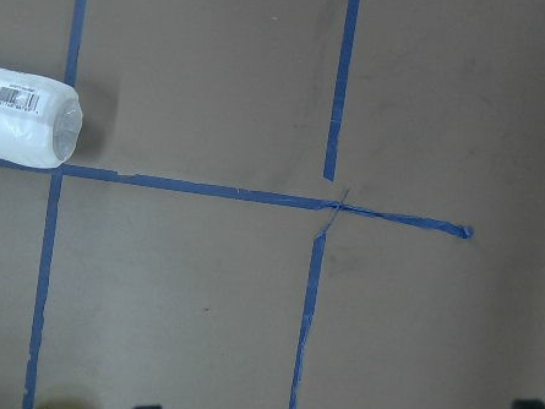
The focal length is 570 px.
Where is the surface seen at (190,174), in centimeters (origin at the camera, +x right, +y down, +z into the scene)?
(-7.4, -2.7, 51.5)

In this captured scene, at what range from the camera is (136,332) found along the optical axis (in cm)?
52.1

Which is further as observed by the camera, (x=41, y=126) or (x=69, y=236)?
(x=69, y=236)

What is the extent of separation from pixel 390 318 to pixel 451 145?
6.54 inches

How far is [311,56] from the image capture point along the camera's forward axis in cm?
50.8

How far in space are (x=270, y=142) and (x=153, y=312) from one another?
187 mm

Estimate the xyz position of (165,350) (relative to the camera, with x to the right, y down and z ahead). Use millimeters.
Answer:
(-97, 134, 520)

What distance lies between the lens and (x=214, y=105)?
51.2 cm

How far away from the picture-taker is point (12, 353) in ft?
1.725

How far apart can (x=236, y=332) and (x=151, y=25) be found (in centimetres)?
28.7

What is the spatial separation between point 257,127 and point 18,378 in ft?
1.042

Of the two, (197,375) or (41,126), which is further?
(197,375)

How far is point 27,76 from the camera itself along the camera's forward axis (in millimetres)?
464

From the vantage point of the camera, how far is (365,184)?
0.509 meters

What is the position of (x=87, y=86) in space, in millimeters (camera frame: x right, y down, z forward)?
(-166, -106, 517)

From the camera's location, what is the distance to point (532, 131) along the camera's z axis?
0.502 m

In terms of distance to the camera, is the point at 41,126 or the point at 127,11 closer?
the point at 41,126

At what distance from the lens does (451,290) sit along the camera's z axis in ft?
1.669

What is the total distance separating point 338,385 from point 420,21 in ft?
1.101

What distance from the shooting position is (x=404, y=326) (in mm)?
511
